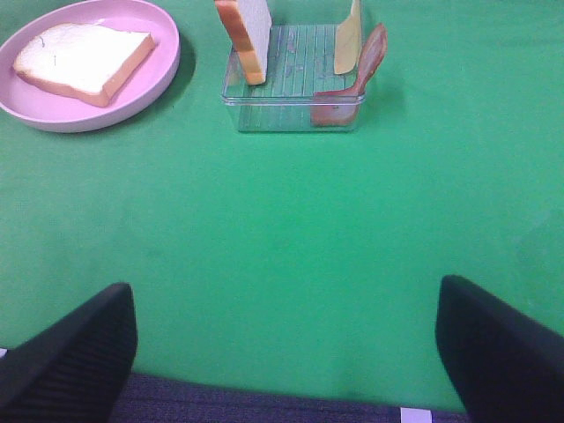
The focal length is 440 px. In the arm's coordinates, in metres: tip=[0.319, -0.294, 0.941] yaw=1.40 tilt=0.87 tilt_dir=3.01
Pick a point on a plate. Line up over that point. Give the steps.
Plate: at (44, 110)
Going straight down, the gripper lands at: (287, 388)
Error right in the image ≈ -0.252 m
Error up in the image ≈ 0.274 m
Image right, in the arm's axes = (cos(yaw), sin(yaw)) = (cos(1.40), sin(1.40)) = (0.170, 0.985)
Image up, in the arm's axes = (-sin(yaw), cos(yaw)) = (-0.985, 0.170)
Move = error right × image right + error up × image up = -0.252 × (0.170, 0.985) + 0.274 × (-0.985, 0.170) = (-0.313, -0.202) m
Goal = tip + move = (0.319, -0.294) + (-0.313, -0.202) = (0.006, -0.496) m
Length of the move = √((-0.313)² + (-0.202)²) = 0.373 m
Lined up before moving (within 0.02 m)? 0.373 ≥ 0.02, so no
